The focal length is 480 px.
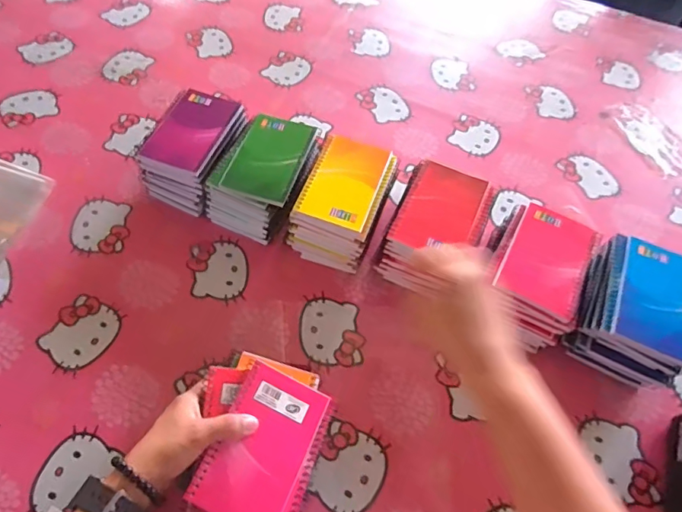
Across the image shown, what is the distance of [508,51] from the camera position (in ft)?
2.831

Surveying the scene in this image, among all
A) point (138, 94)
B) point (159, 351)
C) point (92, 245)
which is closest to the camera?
point (159, 351)

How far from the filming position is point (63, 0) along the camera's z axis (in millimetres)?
809

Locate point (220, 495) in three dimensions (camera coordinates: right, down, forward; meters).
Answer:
(-0.103, 0.203, 0.401)

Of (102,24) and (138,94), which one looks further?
(102,24)

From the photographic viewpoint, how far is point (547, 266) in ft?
1.775

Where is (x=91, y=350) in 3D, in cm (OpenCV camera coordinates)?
(-27.3, 10.4, 50.3)

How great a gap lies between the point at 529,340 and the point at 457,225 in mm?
148

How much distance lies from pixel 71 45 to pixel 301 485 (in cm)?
76.2

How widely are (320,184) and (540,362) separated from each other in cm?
32.2

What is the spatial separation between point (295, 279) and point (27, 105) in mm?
488

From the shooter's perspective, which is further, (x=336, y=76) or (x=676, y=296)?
(x=336, y=76)

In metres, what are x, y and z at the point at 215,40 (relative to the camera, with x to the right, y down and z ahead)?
(-0.216, -0.370, 0.797)

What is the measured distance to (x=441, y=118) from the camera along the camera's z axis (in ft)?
2.487

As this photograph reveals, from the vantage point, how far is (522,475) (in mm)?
336

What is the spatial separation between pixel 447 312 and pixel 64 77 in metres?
0.689

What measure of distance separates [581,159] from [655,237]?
15.0cm

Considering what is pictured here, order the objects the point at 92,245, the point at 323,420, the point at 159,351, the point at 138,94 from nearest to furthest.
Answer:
1. the point at 323,420
2. the point at 159,351
3. the point at 92,245
4. the point at 138,94

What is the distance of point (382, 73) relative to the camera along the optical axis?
2.630 feet

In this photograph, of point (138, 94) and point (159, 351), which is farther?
point (138, 94)

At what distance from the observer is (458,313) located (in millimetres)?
379

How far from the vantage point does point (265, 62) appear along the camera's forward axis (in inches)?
30.86

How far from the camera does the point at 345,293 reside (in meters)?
0.578
